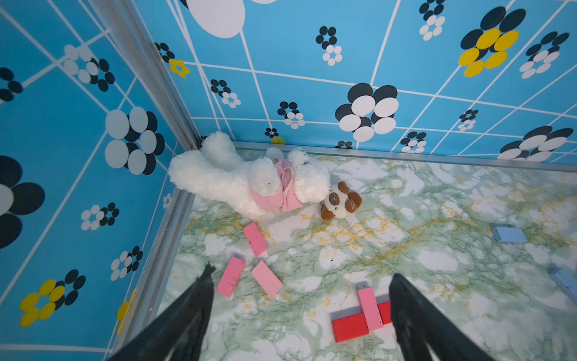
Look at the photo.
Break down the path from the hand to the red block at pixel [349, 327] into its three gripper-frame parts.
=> The red block at pixel [349, 327] is 0.092 m to the right, 0.309 m down and 0.140 m forward.
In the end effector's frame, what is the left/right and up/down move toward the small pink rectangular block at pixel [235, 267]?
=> To line the gripper up with the small pink rectangular block at pixel [235, 267] in its own frame, it should move 0.121 m to the left and 0.246 m down.
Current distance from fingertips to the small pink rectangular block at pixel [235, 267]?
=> It measures 0.344 m.
